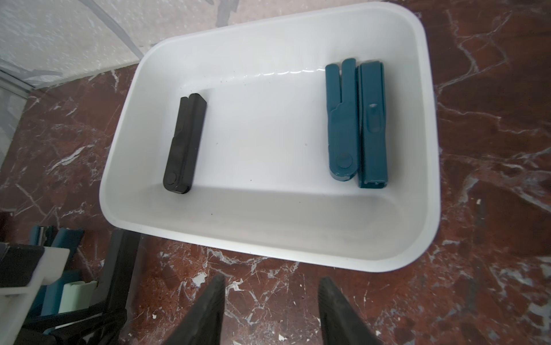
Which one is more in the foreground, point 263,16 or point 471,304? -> Comparing how far point 263,16 and point 471,304 are from the camera, the nearer is point 471,304.
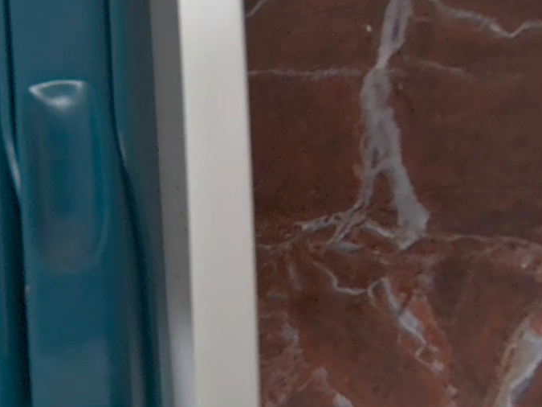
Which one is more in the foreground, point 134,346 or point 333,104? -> Comparing how far point 134,346 and point 333,104 are from the camera, the nearer is point 134,346.
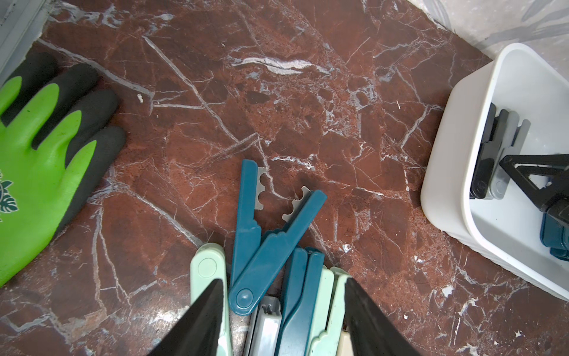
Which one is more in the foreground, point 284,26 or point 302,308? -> Comparing how far point 284,26 and point 302,308 are from the camera, the nearer is point 302,308.
